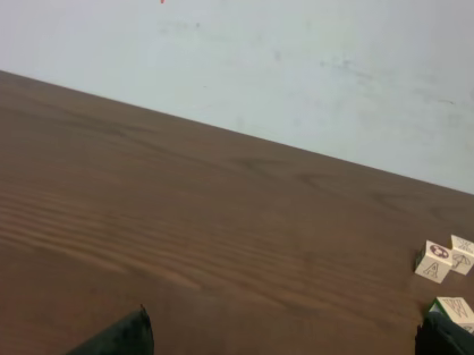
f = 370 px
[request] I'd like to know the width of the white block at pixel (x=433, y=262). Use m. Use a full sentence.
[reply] The true width of the white block at pixel (x=433, y=262) is 0.034 metres.
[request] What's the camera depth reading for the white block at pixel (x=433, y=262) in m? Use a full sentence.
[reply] Relative to the camera, the white block at pixel (x=433, y=262) sits at a depth of 0.395 metres.
